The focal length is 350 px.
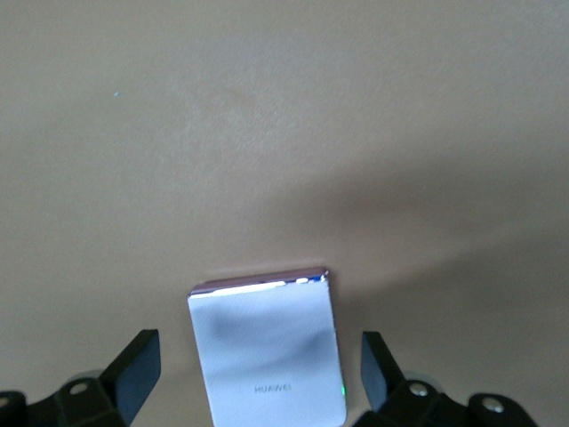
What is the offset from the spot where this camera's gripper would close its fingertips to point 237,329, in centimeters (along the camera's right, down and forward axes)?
(-1.5, 0.1, 1.7)

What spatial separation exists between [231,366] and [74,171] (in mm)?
142

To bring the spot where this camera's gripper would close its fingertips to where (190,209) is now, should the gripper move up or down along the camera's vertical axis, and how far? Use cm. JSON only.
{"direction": "up", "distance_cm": 6.3}

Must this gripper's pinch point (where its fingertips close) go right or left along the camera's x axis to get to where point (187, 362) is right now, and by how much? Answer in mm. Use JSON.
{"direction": "left", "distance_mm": 49}

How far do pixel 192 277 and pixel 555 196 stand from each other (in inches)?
7.63

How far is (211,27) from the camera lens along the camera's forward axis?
0.175m

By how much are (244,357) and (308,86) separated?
0.475ft

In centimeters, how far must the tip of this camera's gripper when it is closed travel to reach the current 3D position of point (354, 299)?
5.5

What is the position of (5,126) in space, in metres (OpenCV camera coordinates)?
(-0.163, -0.051, 0.198)

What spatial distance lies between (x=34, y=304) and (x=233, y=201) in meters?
0.146

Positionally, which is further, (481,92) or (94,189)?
(94,189)

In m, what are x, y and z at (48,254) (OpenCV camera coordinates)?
(-0.144, 0.024, 0.207)

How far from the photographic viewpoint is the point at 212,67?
17.8 centimetres

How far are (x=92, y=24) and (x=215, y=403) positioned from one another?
21.6 centimetres

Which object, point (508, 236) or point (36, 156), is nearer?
point (508, 236)

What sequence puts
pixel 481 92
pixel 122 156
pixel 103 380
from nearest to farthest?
pixel 103 380 → pixel 481 92 → pixel 122 156

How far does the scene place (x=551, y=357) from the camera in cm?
18.0

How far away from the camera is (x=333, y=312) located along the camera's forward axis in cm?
18.3

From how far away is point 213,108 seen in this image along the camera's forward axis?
0.595ft

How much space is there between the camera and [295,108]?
6.93 inches

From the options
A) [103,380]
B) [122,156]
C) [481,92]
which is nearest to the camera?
[103,380]

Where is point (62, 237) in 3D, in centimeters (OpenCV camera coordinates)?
(-13.4, 1.3, 20.3)

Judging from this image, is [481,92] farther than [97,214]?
No

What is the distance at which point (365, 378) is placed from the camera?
13.7 centimetres

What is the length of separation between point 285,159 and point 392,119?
0.057 metres

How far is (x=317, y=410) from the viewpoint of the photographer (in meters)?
0.184

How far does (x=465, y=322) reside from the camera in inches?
7.18
